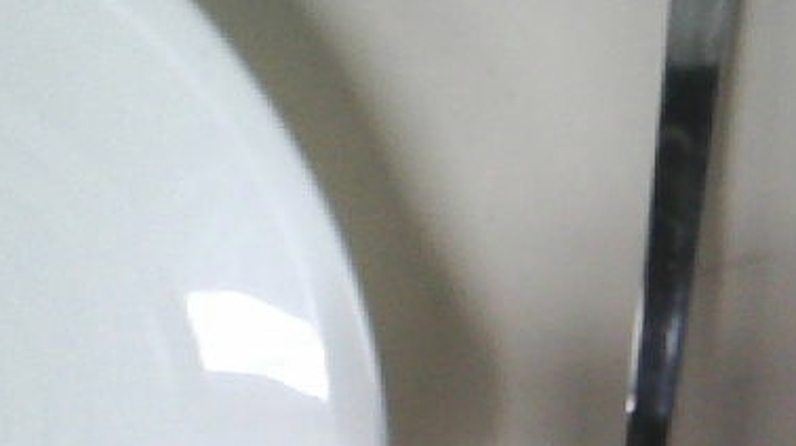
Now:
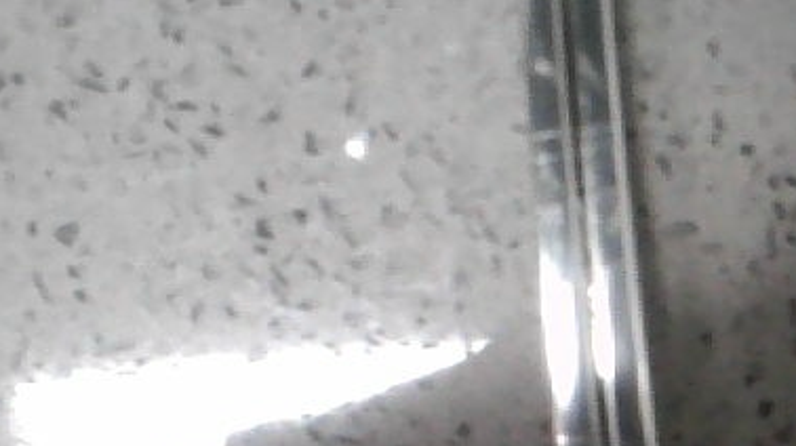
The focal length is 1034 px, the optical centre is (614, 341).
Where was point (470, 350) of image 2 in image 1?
out of view
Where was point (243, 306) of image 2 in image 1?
out of view
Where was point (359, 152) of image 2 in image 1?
out of view
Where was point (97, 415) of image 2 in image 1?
out of view
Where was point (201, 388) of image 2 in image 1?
out of view
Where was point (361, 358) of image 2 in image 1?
out of view
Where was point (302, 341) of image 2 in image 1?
out of view
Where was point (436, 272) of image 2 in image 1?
out of view
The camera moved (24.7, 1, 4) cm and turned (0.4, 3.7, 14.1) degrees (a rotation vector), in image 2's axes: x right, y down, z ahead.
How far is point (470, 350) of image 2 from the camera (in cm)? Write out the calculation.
Same point in image 1: out of view, so can't triangulate
Depth ≈ 11.9 cm
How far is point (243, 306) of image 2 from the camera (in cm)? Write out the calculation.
Same point in image 1: out of view, so can't triangulate
Depth ≈ 11.8 cm
